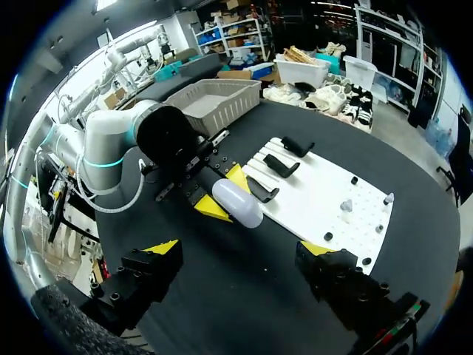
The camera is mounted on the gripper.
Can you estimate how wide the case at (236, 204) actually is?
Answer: roughly 2.3cm
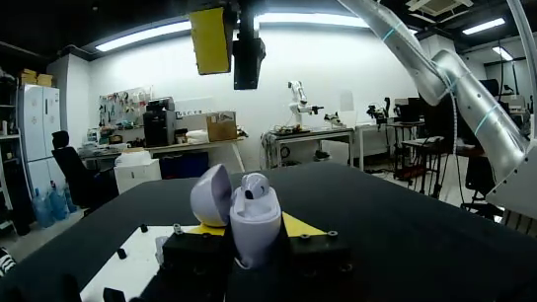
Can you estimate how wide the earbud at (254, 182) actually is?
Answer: roughly 1.4cm
